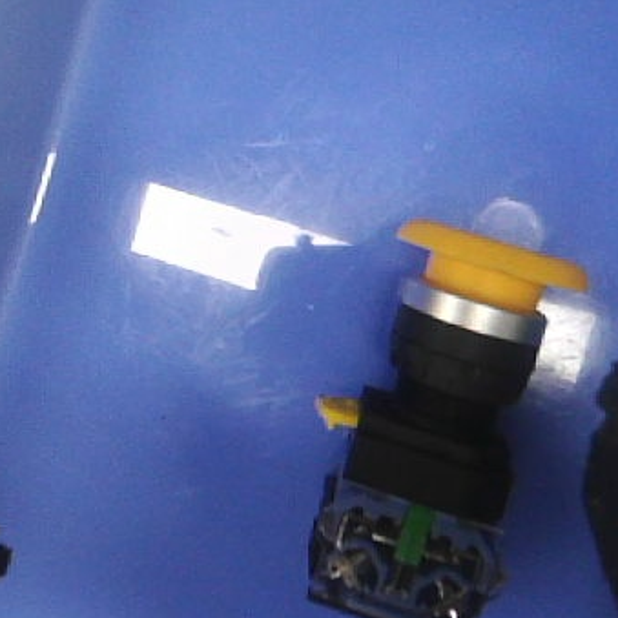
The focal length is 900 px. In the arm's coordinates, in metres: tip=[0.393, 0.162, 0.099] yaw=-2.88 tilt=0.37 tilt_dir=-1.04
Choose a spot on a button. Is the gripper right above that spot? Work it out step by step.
Button: at (440, 412)
Going straight down, the gripper lands at: (313, 416)
Gap right in the picture ≈ 0.026 m
Gap up in the picture ≈ 0.007 m
Picture right, in the arm's axes = (cos(yaw), sin(yaw)) = (cos(-2.88), sin(-2.88)) = (-0.966, -0.259)
Picture up, in the arm's axes = (-sin(yaw), cos(yaw)) = (0.259, -0.966)
Move = gap right × picture right + gap up × picture up = 0.026 × (-0.966, -0.259) + 0.007 × (0.259, -0.966) = (-0.023, -0.013) m
New position = tip + move = (0.393, 0.162) + (-0.023, -0.013) = (0.370, 0.149) m
Distance to move = √((-0.023)² + (-0.013)²) = 0.026 m
Lined up (within 0.02 m)? 0.026 ≥ 0.02, so no
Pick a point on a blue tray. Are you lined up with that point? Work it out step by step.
Blue tray: at (250, 84)
Going straight down, the gripper lands at: (313, 416)
Gap right in the picture ≈ -0.016 m
Gap up in the picture ≈ 0.074 m
Picture right, in the arm's axes = (cos(yaw), sin(yaw)) = (cos(-2.88), sin(-2.88)) = (-0.966, -0.259)
Picture up, in the arm's axes = (-sin(yaw), cos(yaw)) = (0.259, -0.966)
Move = gap right × picture right + gap up × picture up = -0.016 × (-0.966, -0.259) + 0.074 × (0.259, -0.966) = (0.035, -0.067) m
New position = tip + move = (0.393, 0.162) + (0.035, -0.067) = (0.428, 0.095) m
Distance to move = √(0.035² + (-0.067)²) = 0.076 m
Lined up (within 0.02 m)? 0.076 ≥ 0.02, so no
